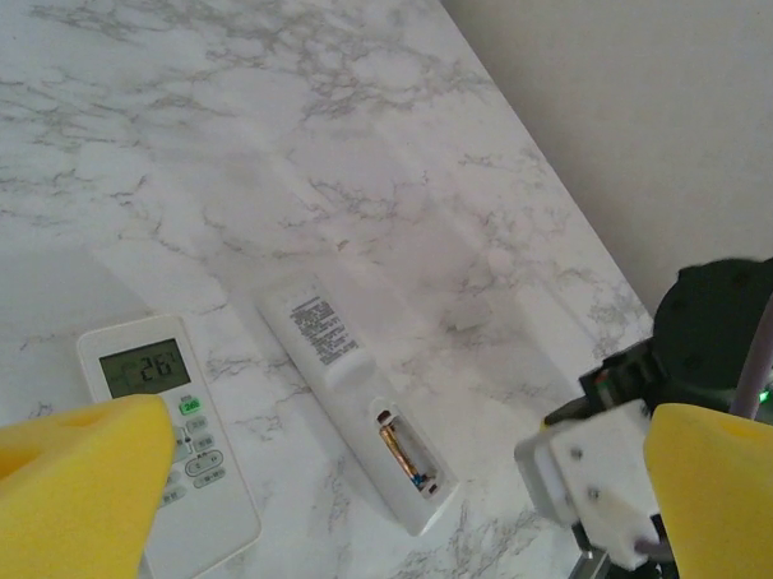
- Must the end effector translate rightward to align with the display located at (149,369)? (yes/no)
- no
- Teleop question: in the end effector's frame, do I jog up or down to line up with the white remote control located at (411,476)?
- To aim directly at the white remote control located at (411,476), the end effector must shift, in its own frame, down.
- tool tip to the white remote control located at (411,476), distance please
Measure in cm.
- Around 24.2 cm to the white remote control located at (411,476).
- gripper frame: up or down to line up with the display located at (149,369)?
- To aim directly at the display located at (149,369), the end effector must shift, in its own frame, down.
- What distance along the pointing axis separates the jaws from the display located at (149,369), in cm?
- 13.0 cm from the fingertips.
